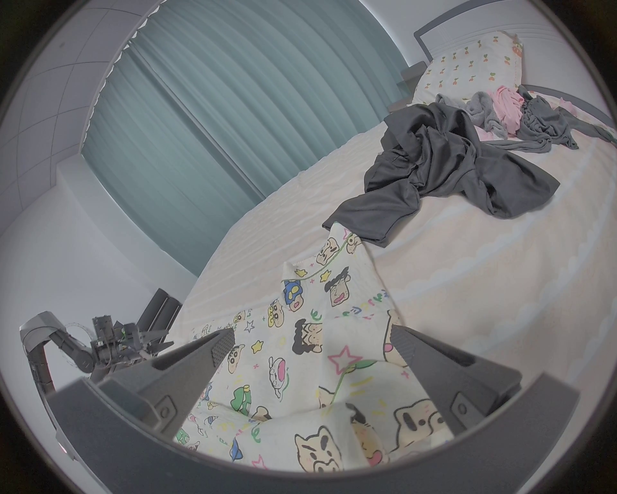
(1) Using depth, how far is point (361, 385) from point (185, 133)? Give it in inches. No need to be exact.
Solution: 72 in.
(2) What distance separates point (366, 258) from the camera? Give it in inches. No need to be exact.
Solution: 8 in.
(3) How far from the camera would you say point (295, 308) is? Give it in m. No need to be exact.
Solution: 0.24 m.
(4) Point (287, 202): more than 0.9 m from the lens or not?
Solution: No.
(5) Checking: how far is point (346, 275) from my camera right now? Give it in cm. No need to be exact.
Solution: 21 cm.
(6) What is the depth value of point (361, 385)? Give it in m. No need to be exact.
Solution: 0.10 m.
